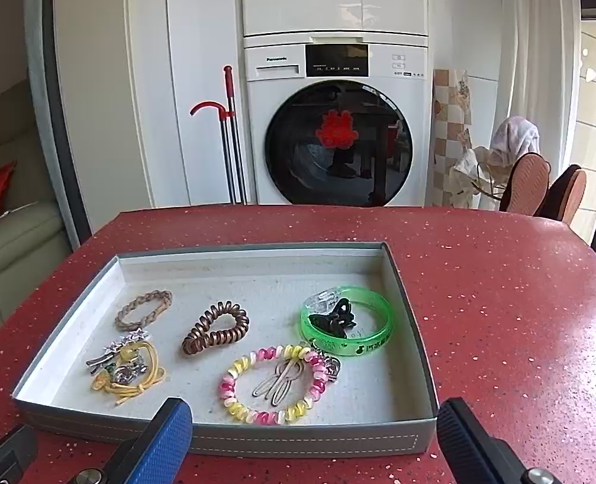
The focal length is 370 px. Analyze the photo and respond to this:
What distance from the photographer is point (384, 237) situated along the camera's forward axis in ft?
1.437

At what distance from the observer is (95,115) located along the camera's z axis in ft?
2.960

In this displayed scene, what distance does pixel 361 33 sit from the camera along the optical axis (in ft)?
3.320

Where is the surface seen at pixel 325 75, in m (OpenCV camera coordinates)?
(0.081, -0.542, 1.087)

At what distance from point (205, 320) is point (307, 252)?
0.124 m

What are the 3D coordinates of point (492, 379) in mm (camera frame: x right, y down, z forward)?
(144, 96, 226)

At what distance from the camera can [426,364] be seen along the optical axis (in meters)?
0.203

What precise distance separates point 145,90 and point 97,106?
0.150 metres

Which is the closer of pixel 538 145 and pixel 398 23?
pixel 538 145

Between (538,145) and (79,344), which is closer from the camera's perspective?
(79,344)

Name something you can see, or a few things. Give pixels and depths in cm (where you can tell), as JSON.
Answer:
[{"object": "shallow grey cardboard tray", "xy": [317, 443], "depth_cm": 17.4}, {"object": "braided beige band", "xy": [144, 309]}]

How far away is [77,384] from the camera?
240 millimetres

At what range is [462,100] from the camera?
3.750 feet

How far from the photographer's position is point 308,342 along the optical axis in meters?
0.272

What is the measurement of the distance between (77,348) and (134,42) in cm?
91.0

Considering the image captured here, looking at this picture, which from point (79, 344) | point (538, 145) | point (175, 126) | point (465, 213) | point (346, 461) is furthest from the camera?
point (175, 126)

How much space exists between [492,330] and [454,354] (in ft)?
0.173

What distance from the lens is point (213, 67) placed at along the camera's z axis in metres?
1.121
